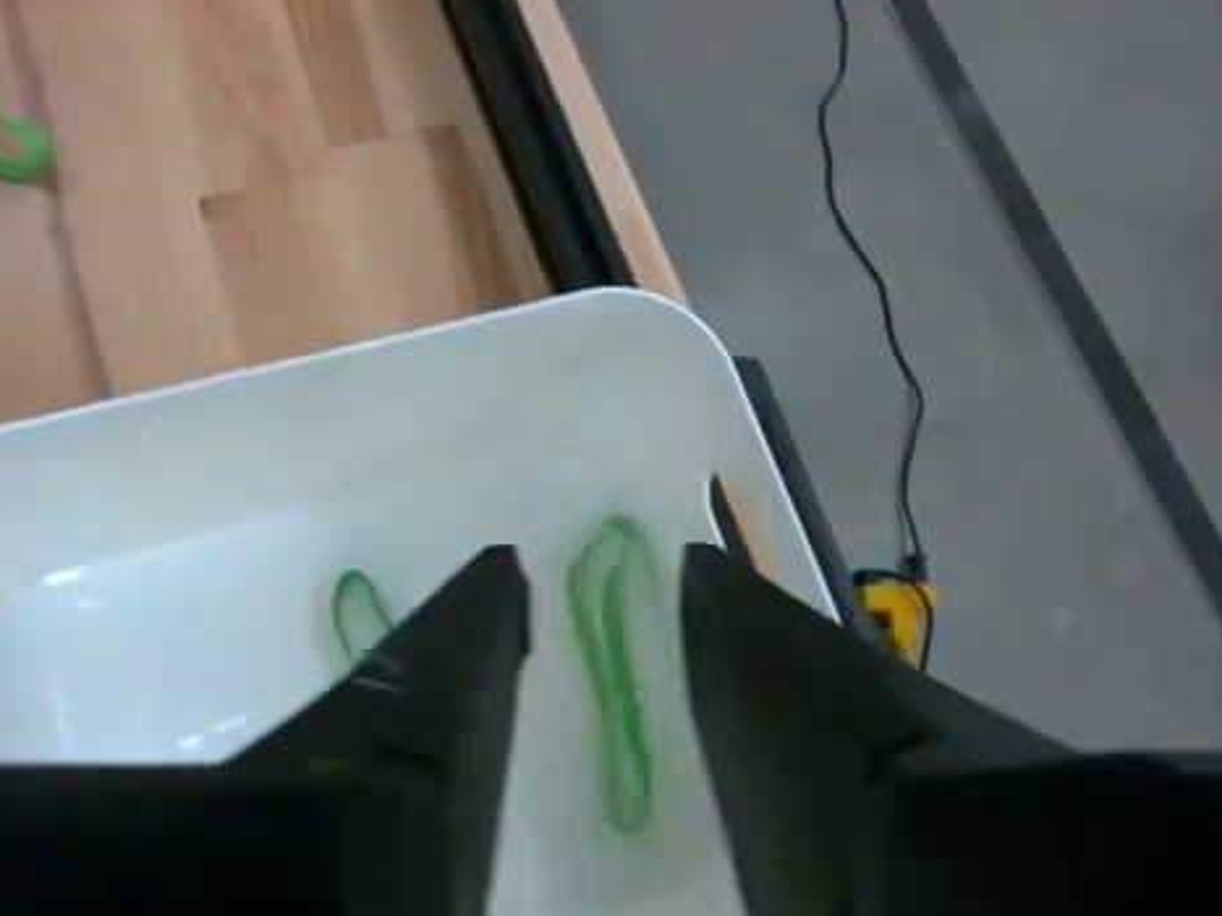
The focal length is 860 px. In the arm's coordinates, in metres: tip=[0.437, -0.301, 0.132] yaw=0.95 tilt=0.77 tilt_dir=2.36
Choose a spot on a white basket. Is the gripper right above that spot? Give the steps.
White basket: at (19, 592)
Spot straight below the gripper: (506, 698)
Offset right in the picture ~ -0.125 m
Offset up in the picture ~ 0.023 m
Picture right, in the arm's axes = (cos(yaw), sin(yaw)) = (cos(0.95), sin(0.95)) = (0.582, 0.813)
Picture up, in the arm's axes = (-sin(yaw), cos(yaw)) = (-0.813, 0.582)
Move = offset right * picture right + offset up * picture up = -0.125 * (0.582, 0.813) + 0.023 * (-0.813, 0.582) = (-0.091, -0.088) m
Goal = tip + move = (0.437, -0.301) + (-0.091, -0.088) = (0.346, -0.389) m
Length of the move = sqrt((-0.091)**2 + (-0.088)**2) = 0.127 m
Lined up (within 0.02 m)? 0.127 >= 0.02, so no
